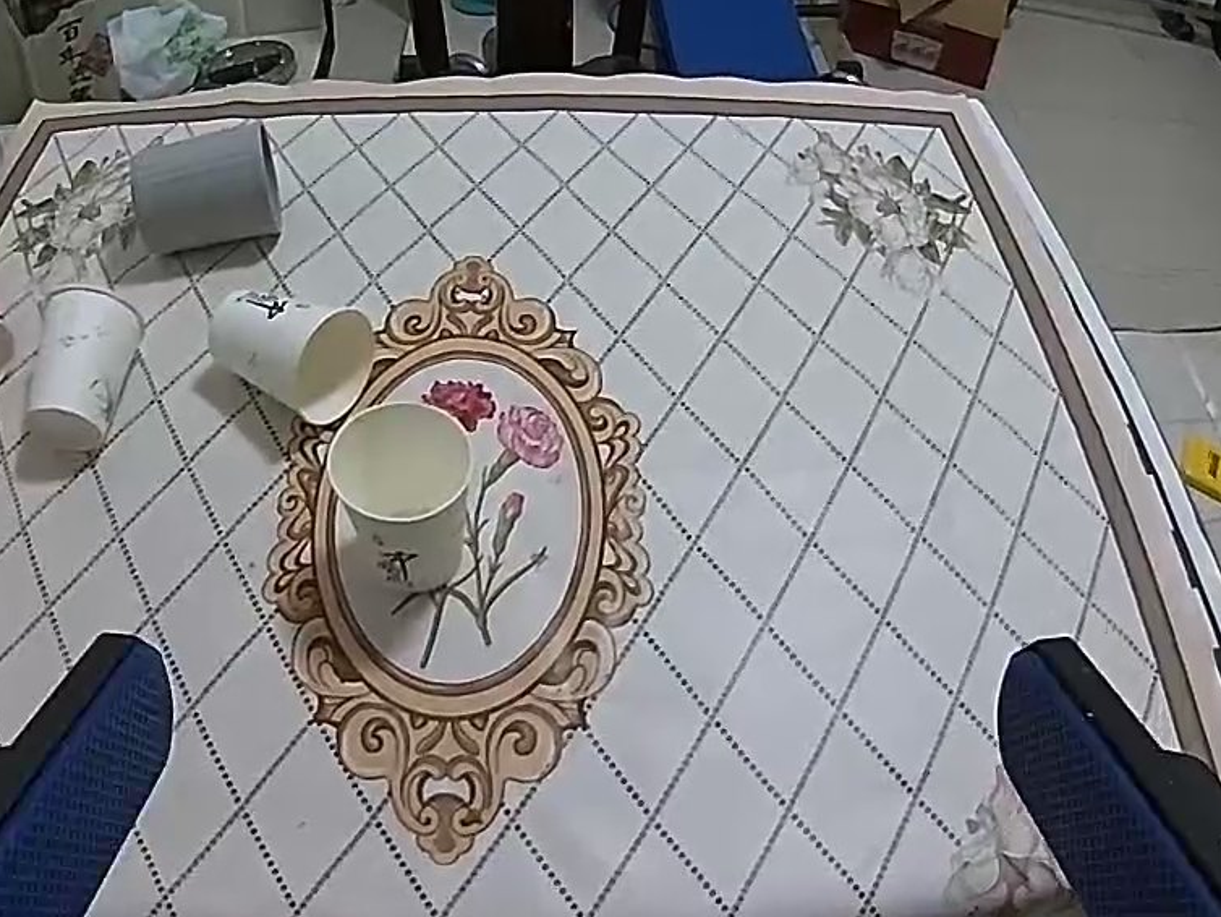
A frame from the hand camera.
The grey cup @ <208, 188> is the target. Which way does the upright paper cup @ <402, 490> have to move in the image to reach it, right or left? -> left
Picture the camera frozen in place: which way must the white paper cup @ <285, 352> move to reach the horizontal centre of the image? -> right
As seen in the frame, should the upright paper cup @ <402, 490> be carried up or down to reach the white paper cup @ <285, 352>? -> up
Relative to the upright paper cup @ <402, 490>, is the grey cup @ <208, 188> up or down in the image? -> up
